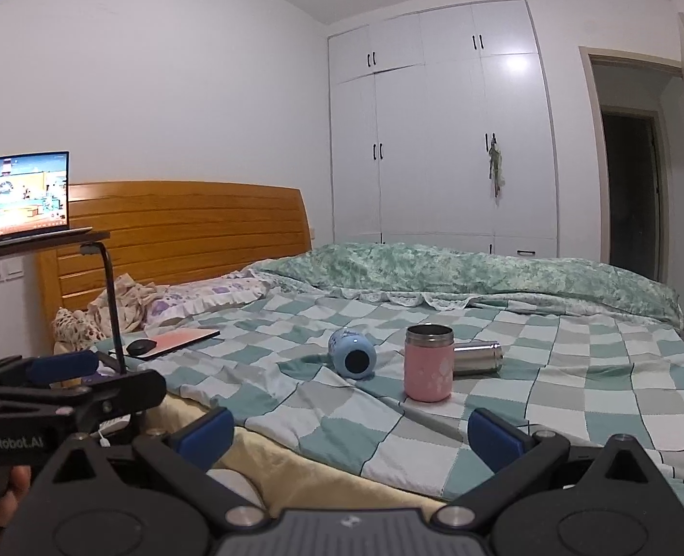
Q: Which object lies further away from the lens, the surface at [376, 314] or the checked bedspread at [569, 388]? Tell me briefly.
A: The surface at [376, 314], I'd say.
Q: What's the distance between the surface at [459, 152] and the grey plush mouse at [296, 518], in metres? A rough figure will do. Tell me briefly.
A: I can't find the grey plush mouse in this picture.
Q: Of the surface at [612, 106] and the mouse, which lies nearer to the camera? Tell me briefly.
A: That's the mouse.
